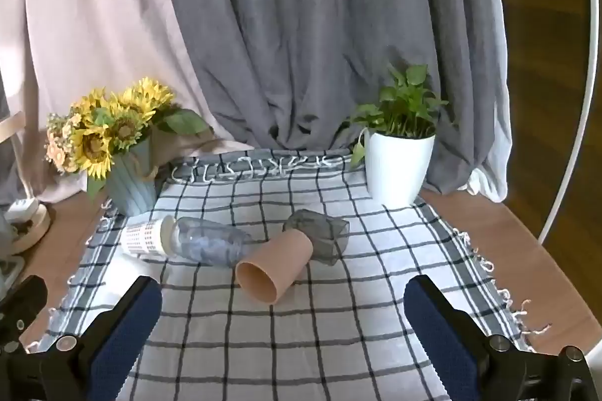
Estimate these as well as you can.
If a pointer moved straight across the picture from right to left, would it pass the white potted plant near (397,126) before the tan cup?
yes
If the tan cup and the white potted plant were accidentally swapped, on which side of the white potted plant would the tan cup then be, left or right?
right
